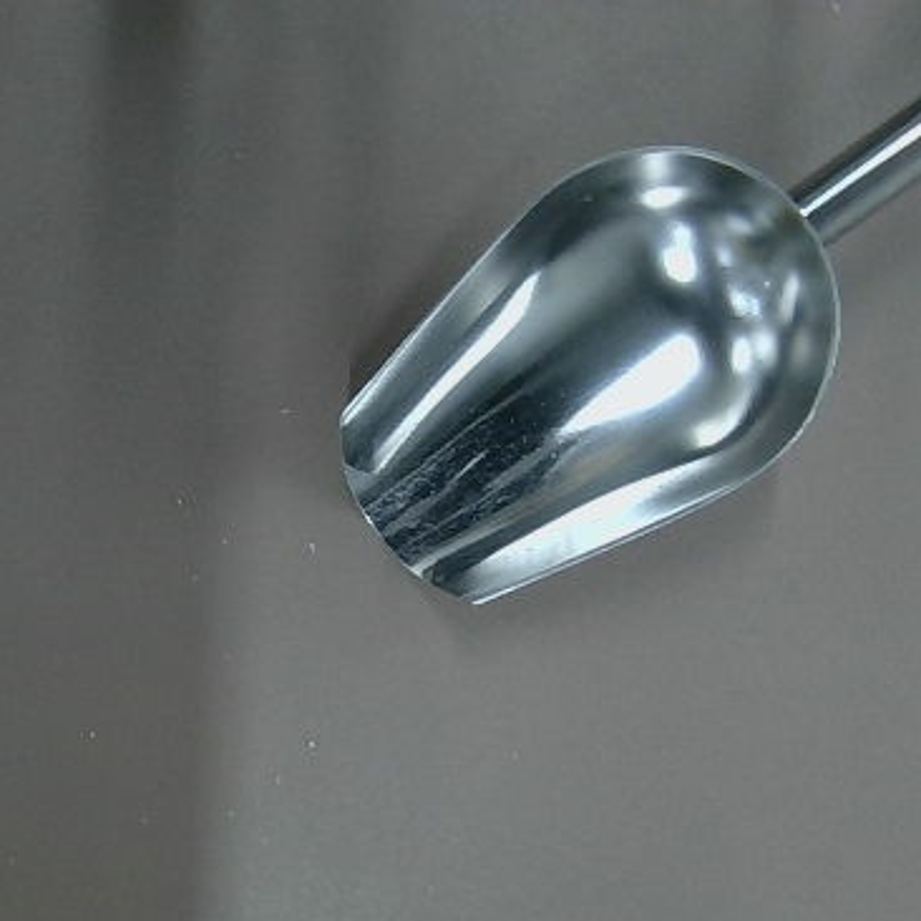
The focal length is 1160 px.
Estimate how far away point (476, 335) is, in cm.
33.5
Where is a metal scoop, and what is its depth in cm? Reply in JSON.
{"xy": [632, 353], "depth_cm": 33.4}
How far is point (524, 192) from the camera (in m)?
0.353
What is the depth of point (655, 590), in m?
0.366
